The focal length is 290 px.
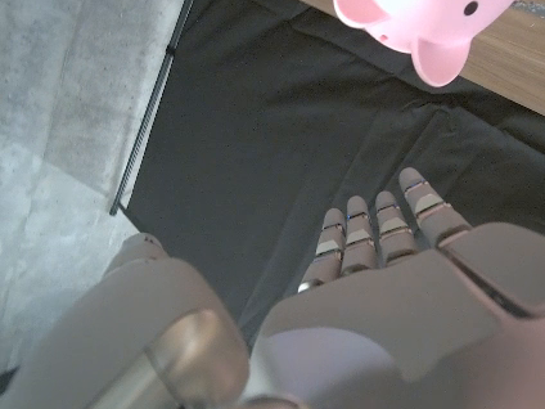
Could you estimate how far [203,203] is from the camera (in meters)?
0.766

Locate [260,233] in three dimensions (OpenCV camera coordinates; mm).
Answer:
(-23, 62, 677)

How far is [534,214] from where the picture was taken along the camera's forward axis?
0.392 meters

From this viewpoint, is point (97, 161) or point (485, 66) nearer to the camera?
point (485, 66)

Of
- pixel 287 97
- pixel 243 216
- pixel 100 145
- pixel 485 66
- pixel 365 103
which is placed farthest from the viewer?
pixel 100 145

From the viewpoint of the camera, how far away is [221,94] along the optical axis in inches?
27.59

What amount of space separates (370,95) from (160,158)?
59.0 cm

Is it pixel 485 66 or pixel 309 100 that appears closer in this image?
pixel 485 66

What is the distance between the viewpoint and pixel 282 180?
0.631m

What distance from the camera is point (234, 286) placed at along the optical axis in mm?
735

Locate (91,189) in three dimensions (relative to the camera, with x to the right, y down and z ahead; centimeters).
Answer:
(-51.4, -3.9, 91.7)

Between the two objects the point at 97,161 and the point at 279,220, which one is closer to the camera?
the point at 279,220

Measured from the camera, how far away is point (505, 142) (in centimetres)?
40.5

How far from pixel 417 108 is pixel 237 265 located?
0.513 meters

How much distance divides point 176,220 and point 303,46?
525mm

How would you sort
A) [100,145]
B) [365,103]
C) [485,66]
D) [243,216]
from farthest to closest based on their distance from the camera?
[100,145] → [243,216] → [365,103] → [485,66]

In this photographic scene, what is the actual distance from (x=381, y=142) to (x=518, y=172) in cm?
22.1

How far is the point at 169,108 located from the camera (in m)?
0.801

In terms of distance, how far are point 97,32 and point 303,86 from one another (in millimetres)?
491

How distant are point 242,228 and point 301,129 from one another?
261 mm

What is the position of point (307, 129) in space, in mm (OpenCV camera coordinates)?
(76, -142, 584)

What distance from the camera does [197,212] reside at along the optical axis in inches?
30.75

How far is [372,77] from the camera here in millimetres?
511
